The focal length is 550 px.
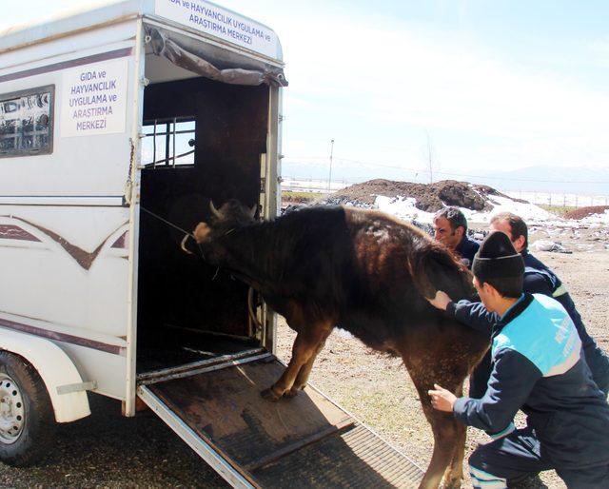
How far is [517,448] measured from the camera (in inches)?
121

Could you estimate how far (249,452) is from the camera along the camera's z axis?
3.76 metres

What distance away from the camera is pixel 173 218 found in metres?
6.05

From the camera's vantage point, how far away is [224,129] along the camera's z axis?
5453 millimetres

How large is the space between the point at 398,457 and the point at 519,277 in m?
2.00

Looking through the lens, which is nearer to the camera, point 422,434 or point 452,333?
point 452,333

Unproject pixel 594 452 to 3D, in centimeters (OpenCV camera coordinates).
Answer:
(142, 102, 271)

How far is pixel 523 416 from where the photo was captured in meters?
5.59

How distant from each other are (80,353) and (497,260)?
303 centimetres

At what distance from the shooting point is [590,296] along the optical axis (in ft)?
37.5

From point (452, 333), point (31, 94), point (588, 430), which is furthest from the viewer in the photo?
point (31, 94)

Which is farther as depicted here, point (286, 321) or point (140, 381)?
point (286, 321)

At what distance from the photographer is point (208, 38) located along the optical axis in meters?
4.22

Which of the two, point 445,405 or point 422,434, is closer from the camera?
point 445,405

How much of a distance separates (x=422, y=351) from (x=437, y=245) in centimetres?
72

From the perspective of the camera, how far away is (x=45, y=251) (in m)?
4.33

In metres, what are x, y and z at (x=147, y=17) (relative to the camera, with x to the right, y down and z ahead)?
(-1.06, -1.54, 3.75)

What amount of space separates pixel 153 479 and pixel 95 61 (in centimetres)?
302

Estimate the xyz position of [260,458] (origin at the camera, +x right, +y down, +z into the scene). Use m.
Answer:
(-0.30, 1.44, 3.73)

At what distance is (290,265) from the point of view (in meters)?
4.46

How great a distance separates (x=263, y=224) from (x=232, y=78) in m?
1.20

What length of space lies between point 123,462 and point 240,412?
38.4 inches

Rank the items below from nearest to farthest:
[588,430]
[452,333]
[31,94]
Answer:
[588,430] → [452,333] → [31,94]
